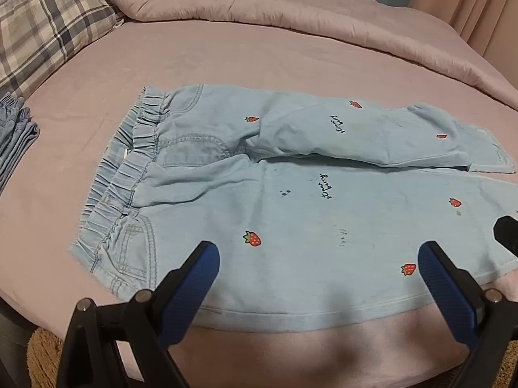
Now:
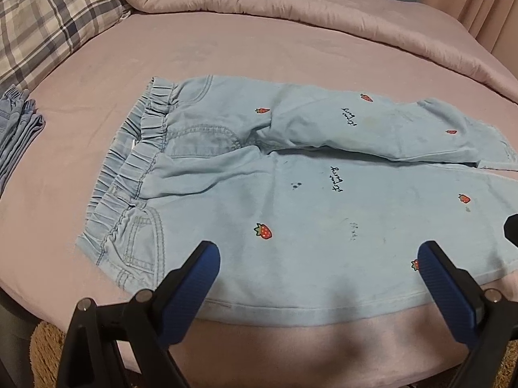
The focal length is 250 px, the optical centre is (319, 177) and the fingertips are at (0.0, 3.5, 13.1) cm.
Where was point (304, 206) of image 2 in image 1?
[293, 213]
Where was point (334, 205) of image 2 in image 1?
[323, 211]
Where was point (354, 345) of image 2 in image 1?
[346, 349]
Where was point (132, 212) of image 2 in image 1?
[125, 221]
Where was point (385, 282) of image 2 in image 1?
[376, 287]
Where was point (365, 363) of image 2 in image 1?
[357, 368]
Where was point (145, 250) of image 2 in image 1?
[137, 258]
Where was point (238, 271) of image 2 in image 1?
[228, 278]
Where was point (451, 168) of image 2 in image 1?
[441, 172]
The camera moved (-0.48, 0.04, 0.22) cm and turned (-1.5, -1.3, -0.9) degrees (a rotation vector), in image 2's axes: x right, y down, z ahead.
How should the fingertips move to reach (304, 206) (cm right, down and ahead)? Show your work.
Match in image 1: (293, 213)
Lens distortion: small
Corrected for the turn = (293, 213) rotated by (1.5, 1.3, 0.9) degrees = (298, 206)
Parallax in x = 298 - 304 = -6 px, too small to triangulate
Depth by eye ≈ 19.9 cm
Right of the camera = (x - centre x) * depth / focal length = (304 - 319) * 19.9 / 250 = -1.2 cm
Down from the camera = (y - centre y) * depth / focal length = (206 - 177) * 19.9 / 250 = 2.3 cm
Offset = (right, down, depth) - fingertips = (-1.2, 2.3, 19.9) - (0.0, 3.5, 13.1) = (-1.2, -1.2, 6.8) cm
Would the fingertips close on that exact spot? no
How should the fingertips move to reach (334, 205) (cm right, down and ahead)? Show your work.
Match in image 1: (323, 211)
Lens distortion: small
Corrected for the turn = (323, 211) rotated by (1.5, 1.3, 0.9) degrees = (328, 204)
Parallax in x = 328 - 334 = -6 px, too small to triangulate
Depth by eye ≈ 20.8 cm
Right of the camera = (x - centre x) * depth / focal length = (334 - 319) * 20.8 / 250 = 1.2 cm
Down from the camera = (y - centre y) * depth / focal length = (205 - 177) * 20.8 / 250 = 2.3 cm
Offset = (right, down, depth) - fingertips = (1.2, 2.3, 20.8) - (0.0, 3.5, 13.1) = (1.2, -1.2, 7.7) cm
Would the fingertips close on that exact spot? no
